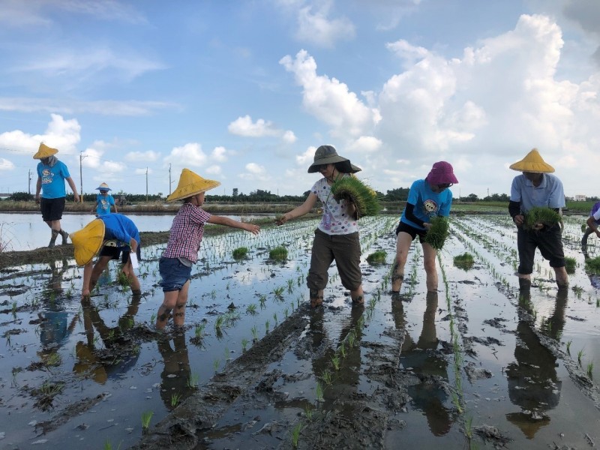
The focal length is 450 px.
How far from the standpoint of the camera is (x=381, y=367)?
294 cm

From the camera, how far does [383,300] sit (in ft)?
16.3

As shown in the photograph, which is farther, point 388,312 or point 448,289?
point 448,289

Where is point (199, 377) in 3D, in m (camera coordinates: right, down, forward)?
(-0.64, 0.96, 2.81)

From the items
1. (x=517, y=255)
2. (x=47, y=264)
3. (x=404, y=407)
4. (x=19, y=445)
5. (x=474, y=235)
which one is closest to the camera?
(x=19, y=445)

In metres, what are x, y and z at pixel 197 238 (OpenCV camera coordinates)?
(-0.88, 0.12, 3.82)

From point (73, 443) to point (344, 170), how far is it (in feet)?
10.6

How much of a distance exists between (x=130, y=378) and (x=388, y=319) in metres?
2.36

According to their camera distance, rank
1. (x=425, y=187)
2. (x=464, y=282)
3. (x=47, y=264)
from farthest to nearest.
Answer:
(x=47, y=264), (x=464, y=282), (x=425, y=187)

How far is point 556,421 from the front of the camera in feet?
7.31

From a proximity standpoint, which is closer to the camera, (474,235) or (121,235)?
(121,235)

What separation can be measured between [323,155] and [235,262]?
3.96 m

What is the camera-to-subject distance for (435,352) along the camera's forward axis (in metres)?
3.26

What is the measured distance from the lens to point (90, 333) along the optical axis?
145 inches

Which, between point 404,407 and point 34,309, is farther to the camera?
point 34,309

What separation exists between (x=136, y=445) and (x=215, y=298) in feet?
9.85

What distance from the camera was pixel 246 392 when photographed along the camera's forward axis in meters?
2.57

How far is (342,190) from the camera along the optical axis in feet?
13.5

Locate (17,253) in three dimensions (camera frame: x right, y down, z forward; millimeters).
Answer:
(-4925, 504, 7762)

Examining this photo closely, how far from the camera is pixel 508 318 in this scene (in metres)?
4.24

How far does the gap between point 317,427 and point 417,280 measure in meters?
4.40

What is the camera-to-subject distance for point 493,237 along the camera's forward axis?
12852 mm

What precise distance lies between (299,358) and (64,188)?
6.28 m
